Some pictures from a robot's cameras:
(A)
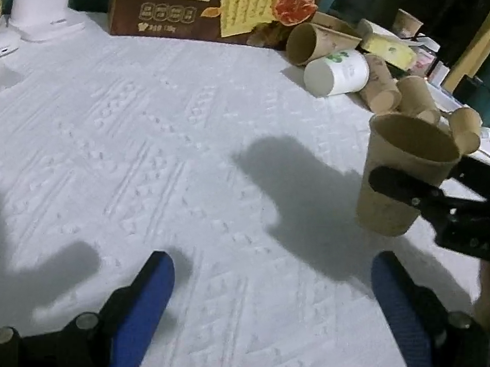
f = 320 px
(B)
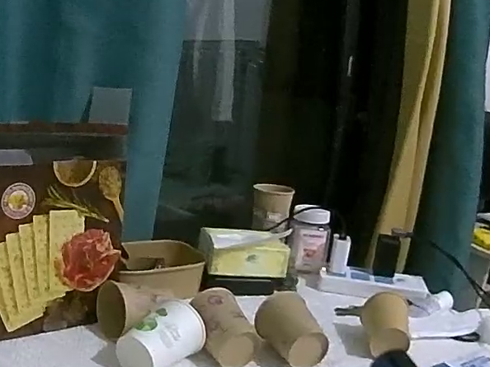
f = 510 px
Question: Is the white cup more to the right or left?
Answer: left

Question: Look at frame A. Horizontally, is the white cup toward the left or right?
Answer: right

